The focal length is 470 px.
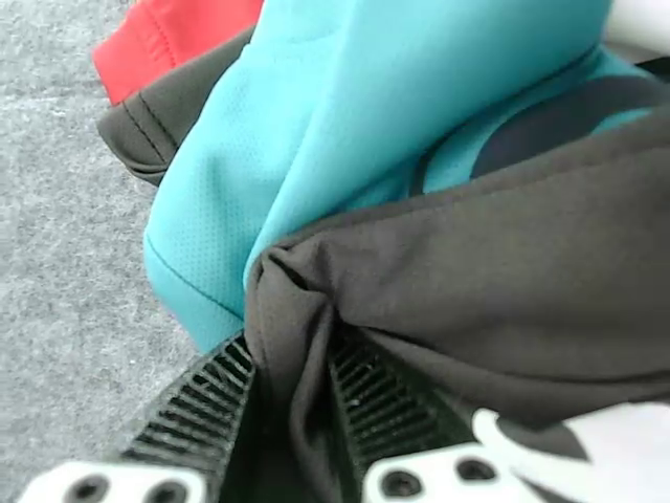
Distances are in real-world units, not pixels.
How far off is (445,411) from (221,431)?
41 millimetres

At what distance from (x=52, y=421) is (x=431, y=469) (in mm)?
142

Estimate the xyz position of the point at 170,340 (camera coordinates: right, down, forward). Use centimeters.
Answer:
(-5.2, 3.1, 16.0)

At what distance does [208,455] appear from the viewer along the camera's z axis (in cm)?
8.2

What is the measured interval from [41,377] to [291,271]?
115 millimetres

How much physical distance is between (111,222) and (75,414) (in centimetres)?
6.6

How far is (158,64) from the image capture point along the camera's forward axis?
17.7 centimetres

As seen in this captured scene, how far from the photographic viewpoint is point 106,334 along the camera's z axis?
0.538 ft

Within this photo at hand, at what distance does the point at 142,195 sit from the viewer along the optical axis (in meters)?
0.173

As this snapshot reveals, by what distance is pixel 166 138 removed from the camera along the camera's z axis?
14.8 cm

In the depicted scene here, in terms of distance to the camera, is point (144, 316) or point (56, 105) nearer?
point (144, 316)

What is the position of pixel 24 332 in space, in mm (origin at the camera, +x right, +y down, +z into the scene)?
(-106, 30, 170)

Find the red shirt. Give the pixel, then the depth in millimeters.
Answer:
[179, 43], 177 millimeters

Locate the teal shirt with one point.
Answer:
(345,137)

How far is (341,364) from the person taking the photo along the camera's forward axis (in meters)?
0.105

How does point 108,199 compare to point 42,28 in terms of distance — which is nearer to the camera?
point 108,199

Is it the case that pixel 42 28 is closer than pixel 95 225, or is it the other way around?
pixel 95 225

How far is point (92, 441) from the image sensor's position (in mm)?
157

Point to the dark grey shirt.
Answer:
(471, 272)

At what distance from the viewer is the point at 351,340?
0.112m
